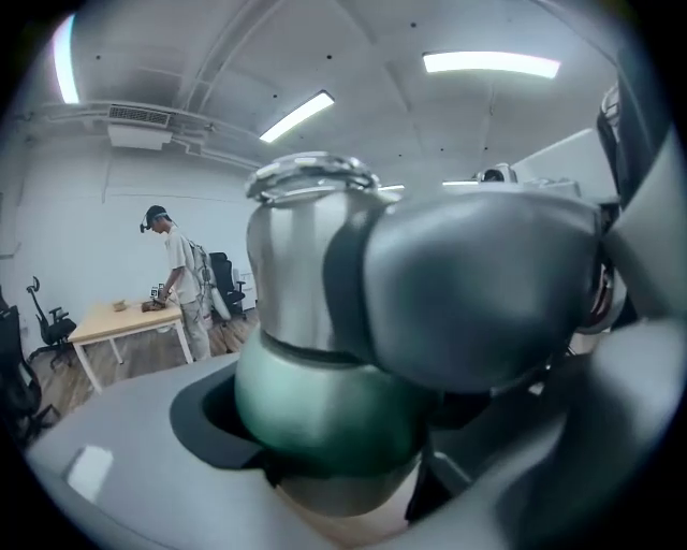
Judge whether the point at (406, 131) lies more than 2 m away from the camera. Yes
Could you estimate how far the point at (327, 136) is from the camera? 3.00 m
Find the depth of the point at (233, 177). 2.64 m
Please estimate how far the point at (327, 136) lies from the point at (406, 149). 2.00 m
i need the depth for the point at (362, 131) 2.81 m
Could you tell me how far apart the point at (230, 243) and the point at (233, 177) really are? 1.35 m
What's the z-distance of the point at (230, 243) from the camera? 2.85 m
